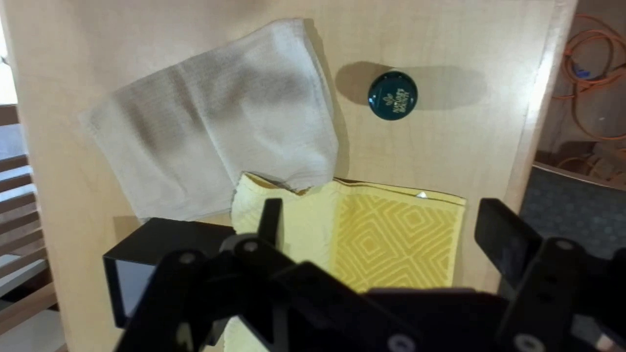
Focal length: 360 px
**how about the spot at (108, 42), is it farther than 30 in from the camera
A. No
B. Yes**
A.

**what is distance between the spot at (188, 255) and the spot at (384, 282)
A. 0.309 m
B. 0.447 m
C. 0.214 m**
B.

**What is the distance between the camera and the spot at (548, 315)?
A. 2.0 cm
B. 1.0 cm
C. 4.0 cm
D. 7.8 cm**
D.

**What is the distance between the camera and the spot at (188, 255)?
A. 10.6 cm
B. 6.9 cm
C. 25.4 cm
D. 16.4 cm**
A.

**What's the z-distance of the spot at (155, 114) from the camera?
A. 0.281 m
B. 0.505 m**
B.

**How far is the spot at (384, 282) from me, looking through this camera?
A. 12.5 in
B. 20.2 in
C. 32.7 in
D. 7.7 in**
B.

